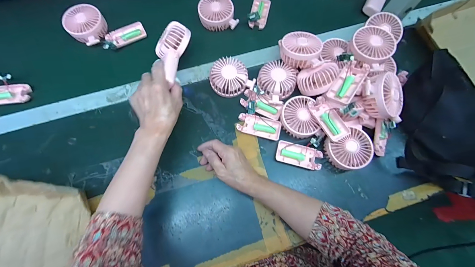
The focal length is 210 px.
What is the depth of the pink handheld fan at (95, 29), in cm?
50.1
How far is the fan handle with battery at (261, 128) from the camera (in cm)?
44.8
